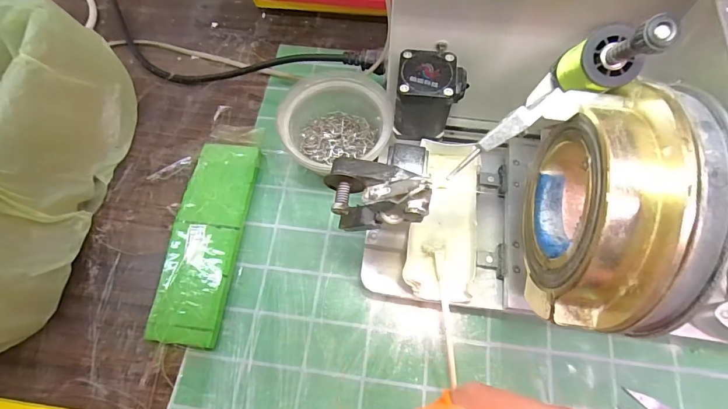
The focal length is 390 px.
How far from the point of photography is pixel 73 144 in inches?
13.21

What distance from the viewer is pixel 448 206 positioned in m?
0.324

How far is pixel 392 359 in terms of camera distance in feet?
1.012

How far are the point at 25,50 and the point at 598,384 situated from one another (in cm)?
50.9

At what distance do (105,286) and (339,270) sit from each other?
0.203 m

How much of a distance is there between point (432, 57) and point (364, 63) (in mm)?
93

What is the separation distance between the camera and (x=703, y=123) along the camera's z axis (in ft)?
0.502

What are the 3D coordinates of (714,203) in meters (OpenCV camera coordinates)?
(0.127, -0.001, 0.141)

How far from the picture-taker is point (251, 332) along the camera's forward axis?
1.040 ft

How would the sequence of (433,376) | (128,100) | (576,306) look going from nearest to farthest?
(576,306) < (433,376) < (128,100)

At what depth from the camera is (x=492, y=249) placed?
323 mm

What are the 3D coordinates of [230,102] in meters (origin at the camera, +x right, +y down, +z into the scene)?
(-0.141, -0.107, 0.411)

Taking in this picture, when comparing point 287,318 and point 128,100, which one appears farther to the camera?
point 128,100

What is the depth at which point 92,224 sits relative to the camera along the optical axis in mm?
350

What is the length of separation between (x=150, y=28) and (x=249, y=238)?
29.9 centimetres

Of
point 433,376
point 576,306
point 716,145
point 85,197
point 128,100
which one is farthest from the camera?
point 128,100

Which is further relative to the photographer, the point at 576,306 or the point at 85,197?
the point at 85,197

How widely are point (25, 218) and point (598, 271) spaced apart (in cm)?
38.8

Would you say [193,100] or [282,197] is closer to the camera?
[282,197]

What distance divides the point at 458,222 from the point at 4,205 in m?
0.341

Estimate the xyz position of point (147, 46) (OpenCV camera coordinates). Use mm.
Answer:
(-243, -178, 436)

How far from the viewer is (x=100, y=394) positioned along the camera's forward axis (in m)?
0.302

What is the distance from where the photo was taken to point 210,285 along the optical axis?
320 millimetres
